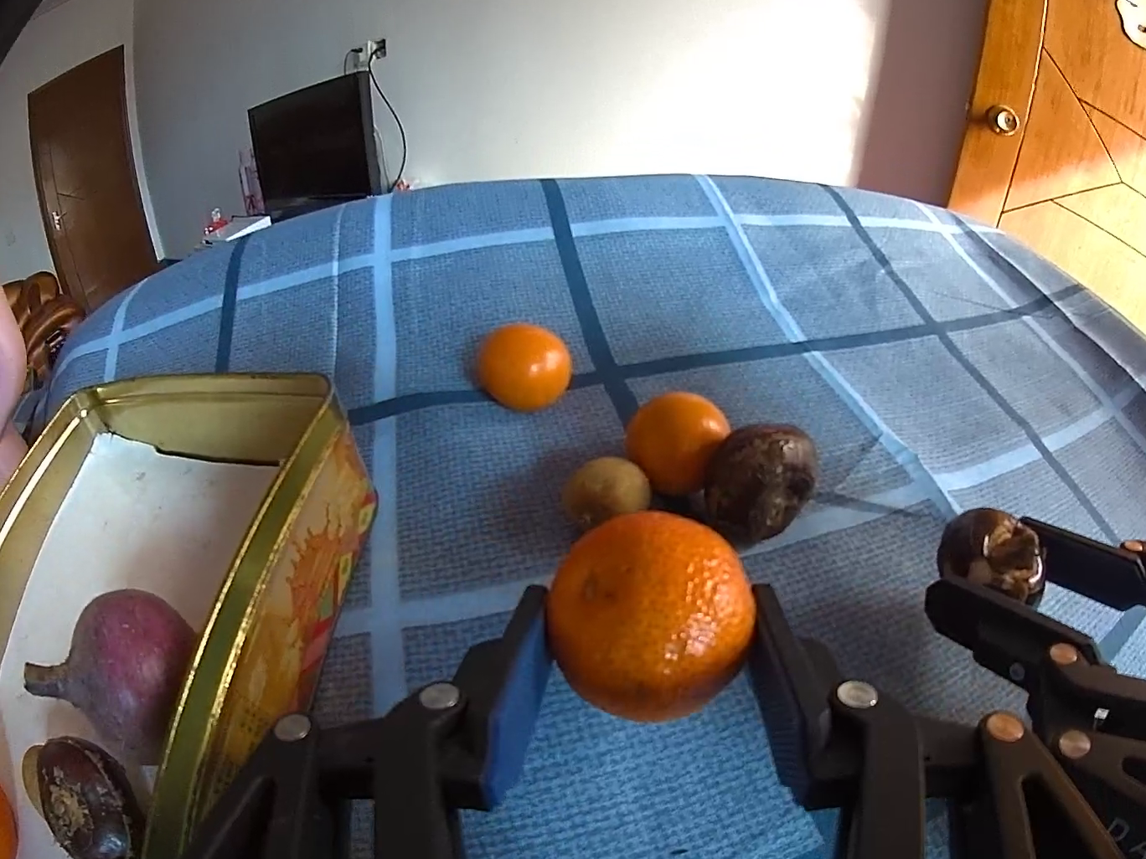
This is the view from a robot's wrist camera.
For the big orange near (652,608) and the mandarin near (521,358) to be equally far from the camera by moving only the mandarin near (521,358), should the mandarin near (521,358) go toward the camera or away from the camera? toward the camera
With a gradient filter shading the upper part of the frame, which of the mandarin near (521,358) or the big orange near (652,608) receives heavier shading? the mandarin
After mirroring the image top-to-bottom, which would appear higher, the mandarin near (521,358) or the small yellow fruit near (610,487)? the small yellow fruit
